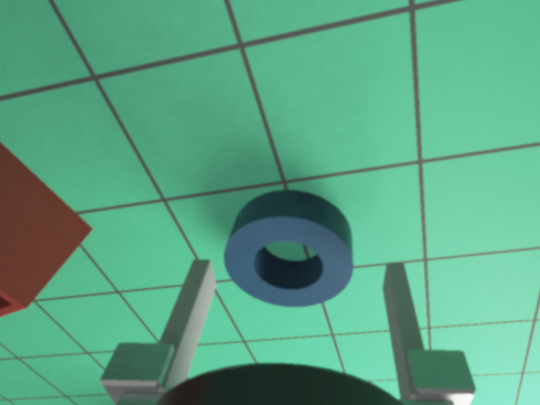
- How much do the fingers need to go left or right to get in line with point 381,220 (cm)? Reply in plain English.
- For the fingers to line up with point 381,220, the hand should shift 3.8 centimetres to the right.
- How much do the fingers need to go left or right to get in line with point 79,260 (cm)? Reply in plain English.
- For the fingers to line up with point 79,260, the hand should shift 12.3 centimetres to the left.
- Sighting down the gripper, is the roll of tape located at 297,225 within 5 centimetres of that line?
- yes
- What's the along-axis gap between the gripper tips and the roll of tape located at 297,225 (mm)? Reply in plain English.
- To be level with the roll of tape located at 297,225, the gripper must still advance 6 millimetres.
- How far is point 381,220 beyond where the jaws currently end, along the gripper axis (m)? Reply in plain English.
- The axial distance from the jaws to point 381,220 is 0.024 metres.
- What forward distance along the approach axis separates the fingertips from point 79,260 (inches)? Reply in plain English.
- Projected onto the approach axis, the distance from the fingertips to point 79,260 comes to 1.1 inches.
